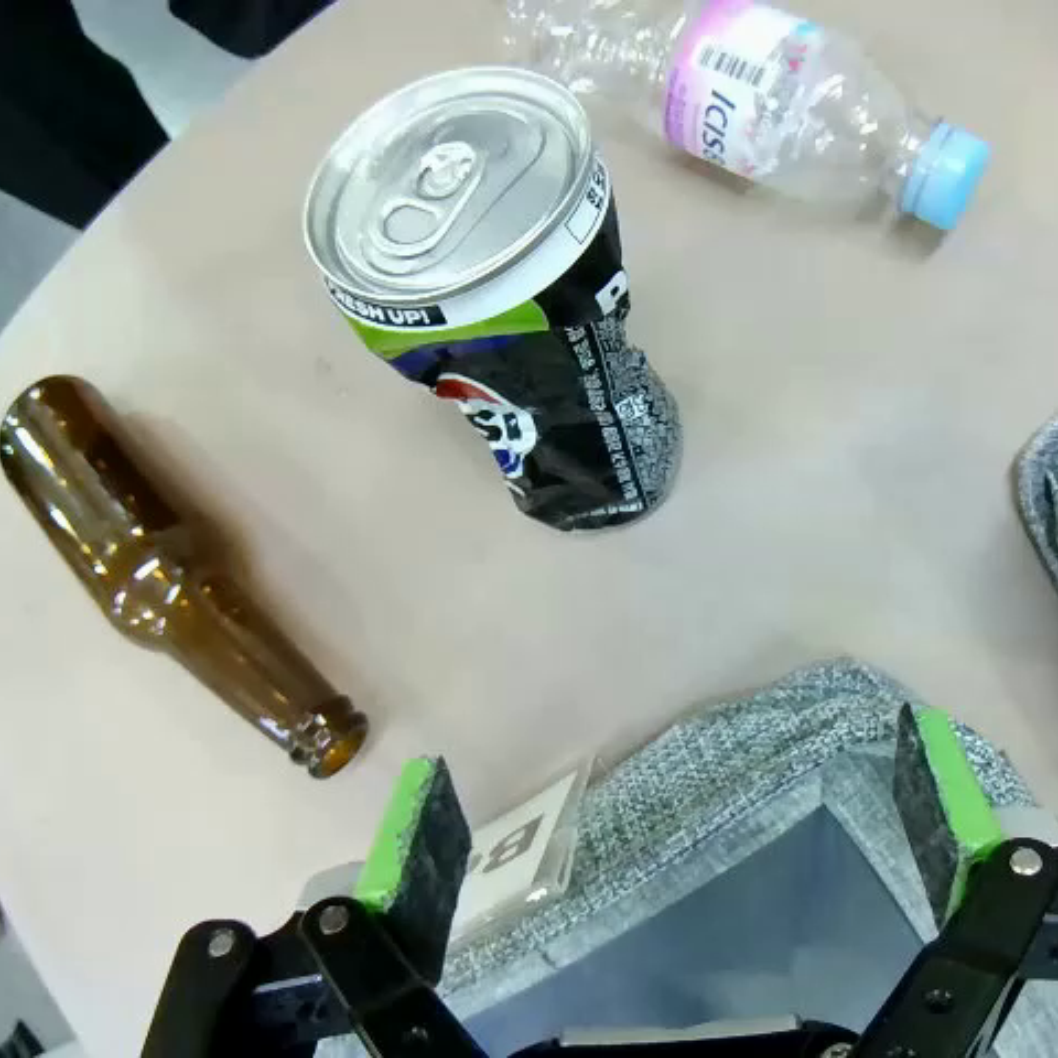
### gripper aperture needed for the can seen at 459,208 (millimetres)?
49

